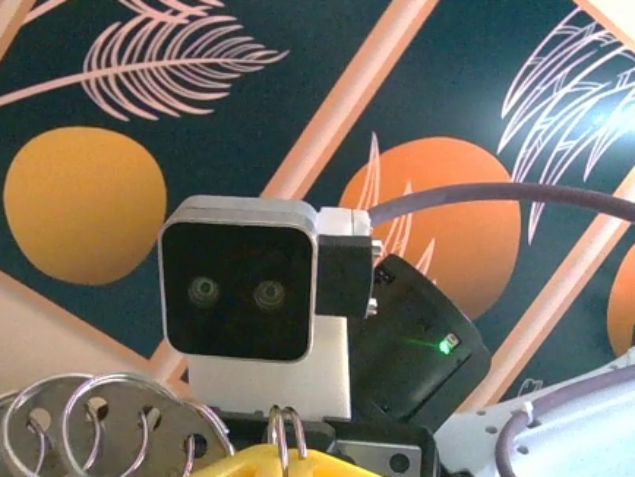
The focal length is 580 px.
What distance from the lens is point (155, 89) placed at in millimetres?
622

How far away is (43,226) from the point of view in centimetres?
62.2

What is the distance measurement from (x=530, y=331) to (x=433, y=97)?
313 millimetres

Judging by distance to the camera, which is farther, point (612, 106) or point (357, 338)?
point (612, 106)

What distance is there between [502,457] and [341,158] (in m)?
0.428

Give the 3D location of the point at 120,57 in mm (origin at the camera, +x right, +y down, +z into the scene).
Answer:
(-211, -193, 612)

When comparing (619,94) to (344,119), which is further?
(619,94)

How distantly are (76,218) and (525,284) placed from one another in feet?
1.760

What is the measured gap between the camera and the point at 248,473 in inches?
3.16

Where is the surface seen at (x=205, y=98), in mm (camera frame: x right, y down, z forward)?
(-123, -152, 632)

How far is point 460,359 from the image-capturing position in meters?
0.250

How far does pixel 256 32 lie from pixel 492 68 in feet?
0.879

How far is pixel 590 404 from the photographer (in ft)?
1.076

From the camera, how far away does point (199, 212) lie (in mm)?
154

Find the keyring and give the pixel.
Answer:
(288, 426)

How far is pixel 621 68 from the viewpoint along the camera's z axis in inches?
27.57

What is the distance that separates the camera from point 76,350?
2.119 ft

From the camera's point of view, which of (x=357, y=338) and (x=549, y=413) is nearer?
(x=357, y=338)
